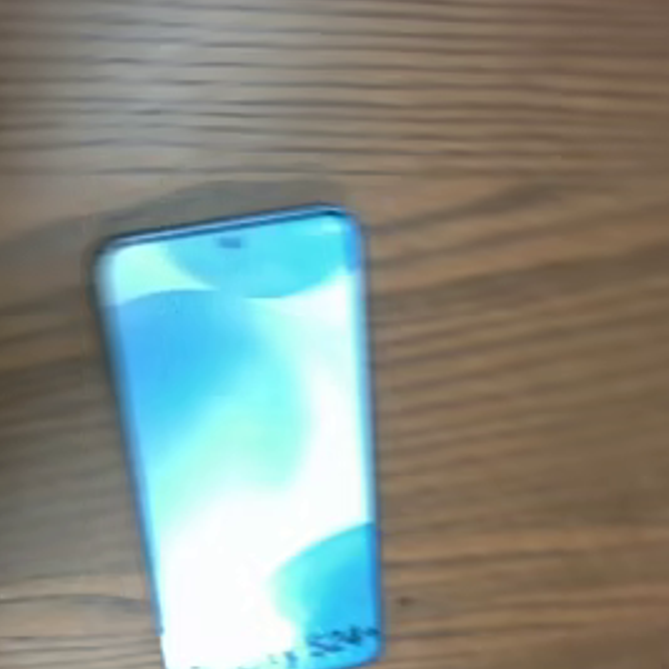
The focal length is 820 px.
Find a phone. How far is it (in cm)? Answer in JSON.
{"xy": [231, 294], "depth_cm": 22.8}
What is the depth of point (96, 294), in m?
0.229
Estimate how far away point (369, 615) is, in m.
0.281
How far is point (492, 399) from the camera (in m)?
0.272
